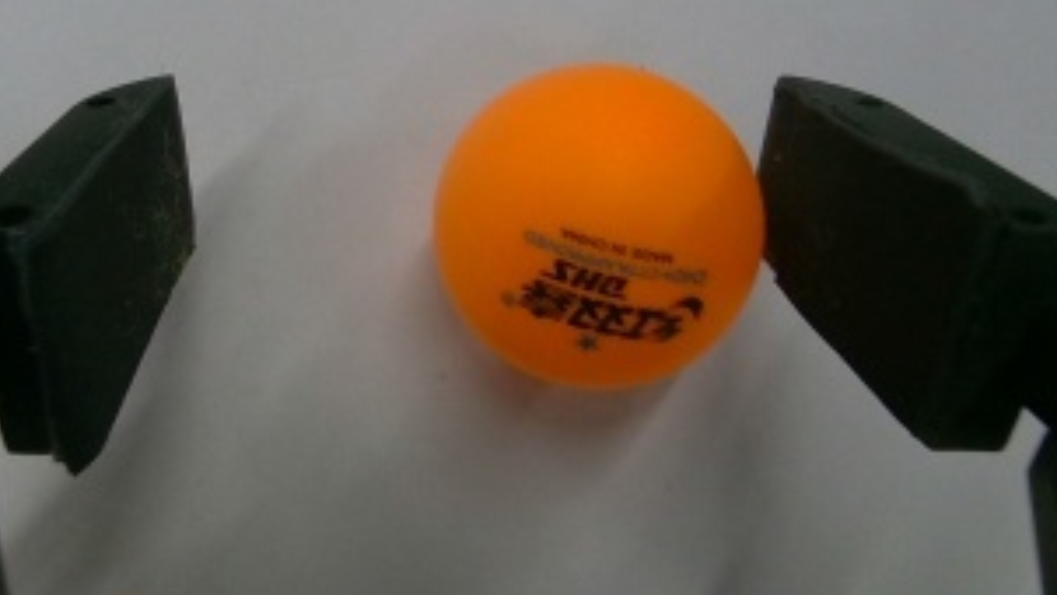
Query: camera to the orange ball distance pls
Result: 7.7 cm
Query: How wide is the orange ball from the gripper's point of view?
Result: 3.6 cm
